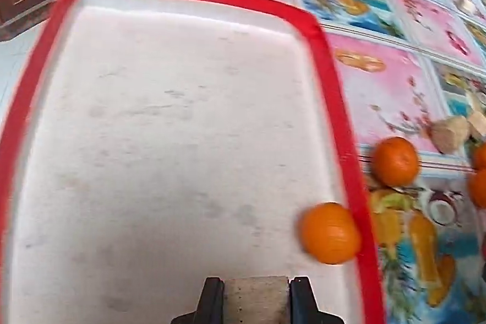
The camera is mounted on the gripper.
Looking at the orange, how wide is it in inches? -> Probably around 1.4 in.
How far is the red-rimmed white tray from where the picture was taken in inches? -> About 7.9 in.
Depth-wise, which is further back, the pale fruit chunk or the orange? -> It would be the orange.
